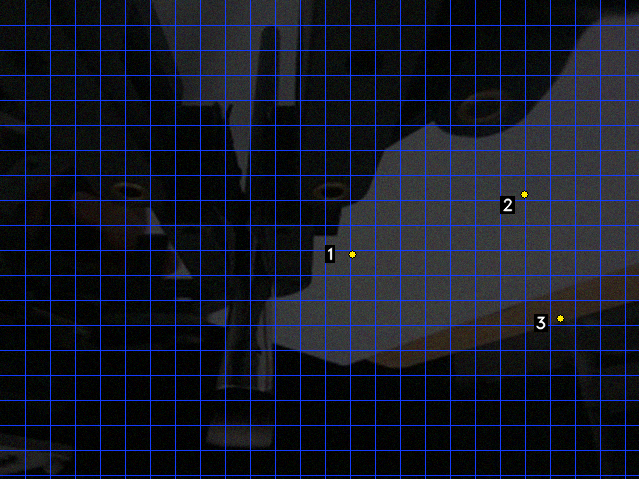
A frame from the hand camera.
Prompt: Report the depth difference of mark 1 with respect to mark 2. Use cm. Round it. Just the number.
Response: 9

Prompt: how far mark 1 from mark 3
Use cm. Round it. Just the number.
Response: 26

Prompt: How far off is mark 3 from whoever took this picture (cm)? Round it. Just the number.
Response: 49

